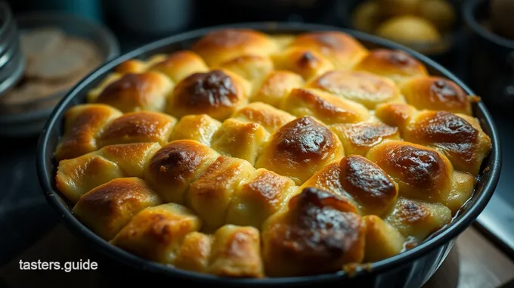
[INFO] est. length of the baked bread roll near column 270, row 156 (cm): 22
